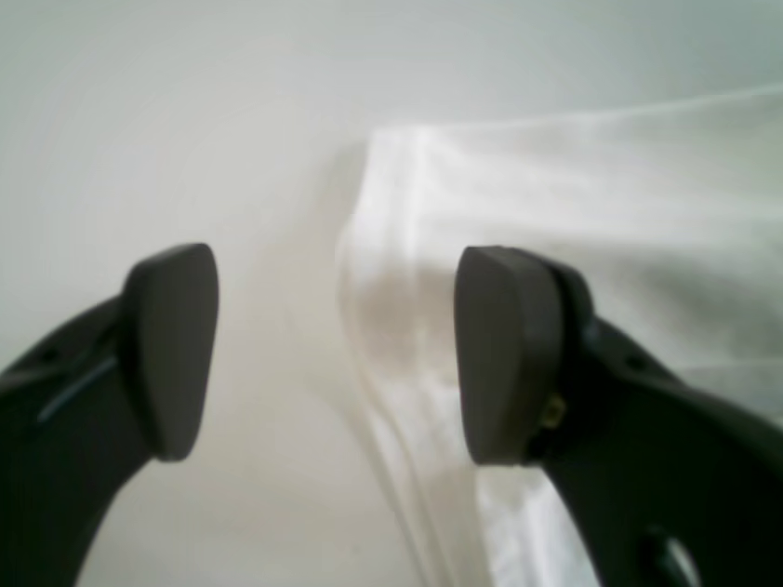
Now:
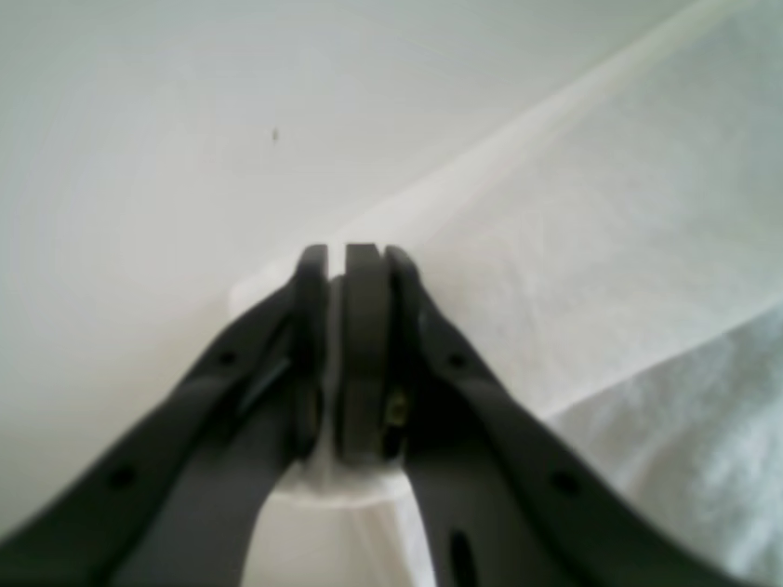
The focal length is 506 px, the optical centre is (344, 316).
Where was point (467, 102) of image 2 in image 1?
hidden
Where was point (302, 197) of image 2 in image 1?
[386, 353]
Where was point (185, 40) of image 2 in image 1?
[287, 180]
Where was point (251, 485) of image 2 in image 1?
on the gripper
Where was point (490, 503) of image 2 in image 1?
on the gripper
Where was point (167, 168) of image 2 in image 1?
[257, 297]
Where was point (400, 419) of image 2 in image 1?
on the gripper
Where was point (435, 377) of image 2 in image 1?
on the gripper
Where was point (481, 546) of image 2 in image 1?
on the gripper
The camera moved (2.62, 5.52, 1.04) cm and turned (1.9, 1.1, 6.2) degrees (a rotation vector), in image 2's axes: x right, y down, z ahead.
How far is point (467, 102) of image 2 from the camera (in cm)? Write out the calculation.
In image 1: hidden, so can't triangulate
Estimated depth ≈ 14.6 cm
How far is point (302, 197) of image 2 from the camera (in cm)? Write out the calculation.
In image 1: (386, 353)
Lens distortion: small
Without the rotation = (386, 353) rotated by (-1.9, -1.1, -6.2) degrees = (381, 366)
Parallax in y = 366 - 197 = 169 px
Pixels from centre = 366 - 316 = 50 px
Depth = (focal length × move down - pixels from centre × move ahead) / parallax = (506 × 5.52 - 50 × 1.04) / 169 = (2793.12 - 52) / 169 = 2741.12 / 169 = 16.2 cm
